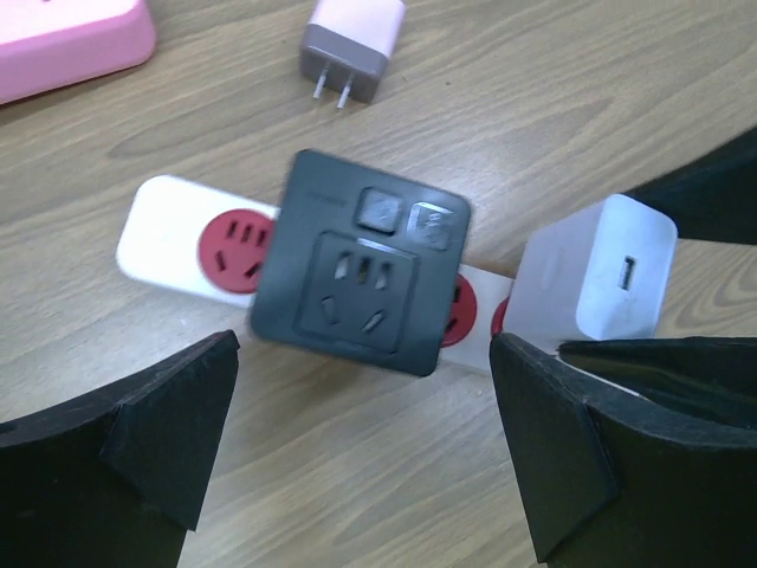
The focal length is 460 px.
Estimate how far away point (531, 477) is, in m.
0.113
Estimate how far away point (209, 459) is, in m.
0.129
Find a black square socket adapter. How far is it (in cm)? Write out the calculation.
Pixel: (356, 286)
Opposite edges: (339, 356), (386, 173)
Size in pixels = √((386 − 339)² + (356 − 173)²) = 189 px
Actual size ≈ 6.0 cm
Depth = focal length × actual size ÷ size in pixels = 460 × 6.0 ÷ 189 = 14.6 cm
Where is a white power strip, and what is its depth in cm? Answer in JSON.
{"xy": [172, 210], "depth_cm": 19.8}
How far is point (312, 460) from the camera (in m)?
0.225
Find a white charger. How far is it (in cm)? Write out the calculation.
Pixel: (595, 269)
Opposite edges: (575, 339), (615, 195)
Size in pixels = √((615 − 575)² + (339 − 195)²) = 149 px
Actual size ≈ 5.5 cm
Depth = focal length × actual size ÷ size in pixels = 460 × 5.5 ÷ 149 = 17.0 cm
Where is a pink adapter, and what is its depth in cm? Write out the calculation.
Pixel: (350, 36)
Opposite edges: (305, 33), (388, 60)
Size in pixels = √((388 − 305)² + (60 − 33)²) = 87 px
Actual size ≈ 4.0 cm
Depth = focal length × actual size ÷ size in pixels = 460 × 4.0 ÷ 87 = 21.1 cm
